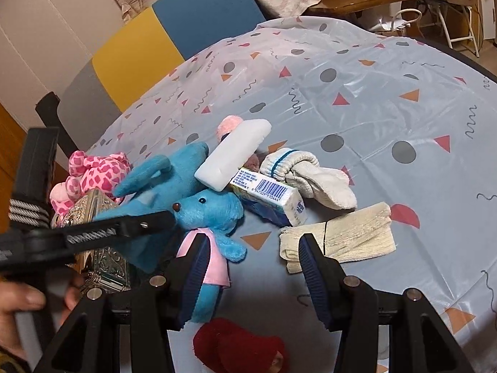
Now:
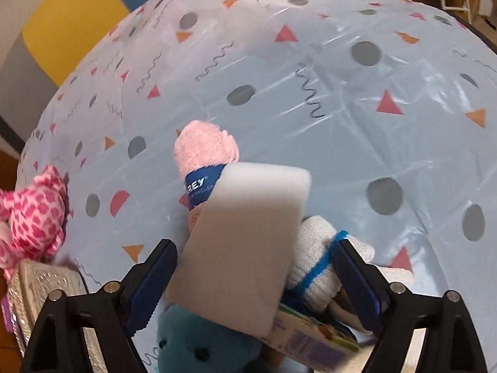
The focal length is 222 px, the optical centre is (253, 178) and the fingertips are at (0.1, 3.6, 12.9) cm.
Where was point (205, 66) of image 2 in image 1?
[239, 94]
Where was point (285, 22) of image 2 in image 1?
[284, 65]
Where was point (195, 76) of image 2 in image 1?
[232, 100]
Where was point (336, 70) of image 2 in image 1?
[310, 88]
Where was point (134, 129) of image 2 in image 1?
[190, 131]
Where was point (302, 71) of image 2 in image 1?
[292, 91]
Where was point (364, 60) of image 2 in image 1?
[327, 79]
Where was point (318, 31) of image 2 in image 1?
[303, 68]
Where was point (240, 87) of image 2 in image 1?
[258, 104]
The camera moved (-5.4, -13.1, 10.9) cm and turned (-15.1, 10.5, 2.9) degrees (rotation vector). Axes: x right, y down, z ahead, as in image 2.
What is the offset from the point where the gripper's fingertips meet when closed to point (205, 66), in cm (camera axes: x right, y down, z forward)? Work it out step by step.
In image 1: (239, 94)
Lens distortion: too large to triangulate
Depth by eye: about 24.1 cm
Right of the camera: about -5.9 cm
Down from the camera: about -13.6 cm
Offset = (right, down, depth) - fingertips = (-5.9, -13.6, 24.1) - (0.1, 3.6, 12.9) = (-6.0, -17.2, 11.2) cm
Between the fingers? no
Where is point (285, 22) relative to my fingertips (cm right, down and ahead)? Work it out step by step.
In image 1: (284, 65)
Lens distortion: significant, but it mostly cancels in the depth
Corrected for the turn = (284, 65) rotated by (15.1, -10.5, -2.9) degrees = (236, -22)
Parallax in x = 236 - 285 = -49 px
Pixels from centre = 236 - 253 = -17 px
Depth = (focal length * move right - pixels from centre * move ahead) / parallax = (222 * (-5.4) - (-17) * 10.9) / (-49) = (-1198.8 - (-185.3)) / (-49) = -1013.5 / (-49) = 20.7 cm
Right of the camera: about 3.6 cm
Down from the camera: about -17.9 cm
Offset = (right, down, depth) - fingertips = (3.6, -17.9, 20.7) - (0.1, 3.6, 12.9) = (3.5, -21.5, 7.8) cm
Between the fingers? no
